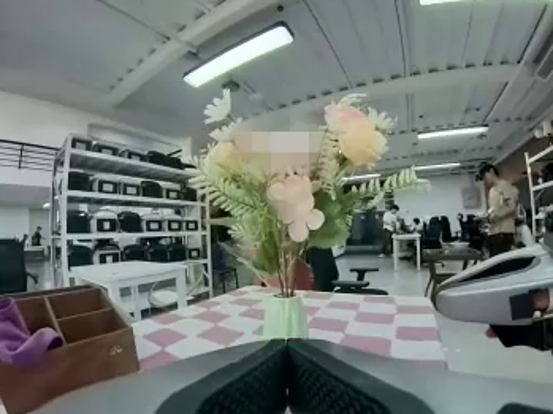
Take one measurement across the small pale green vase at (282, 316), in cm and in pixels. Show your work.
True span ~ 4.7 cm
Endpoints: (265, 316), (306, 316)
Span in the image = 306 - 265 = 41 px
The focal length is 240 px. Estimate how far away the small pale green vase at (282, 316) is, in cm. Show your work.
Distance from the camera = focal length * true span / span in the image = 240 * 4.7 / 41 = 27.5 cm
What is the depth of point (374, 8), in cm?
161.8
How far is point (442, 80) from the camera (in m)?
2.408
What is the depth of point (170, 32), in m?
1.782
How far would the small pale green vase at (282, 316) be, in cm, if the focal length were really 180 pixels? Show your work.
Distance from the camera = focal length * true span / span in the image = 180 * 4.7 / 41 = 20.6 cm
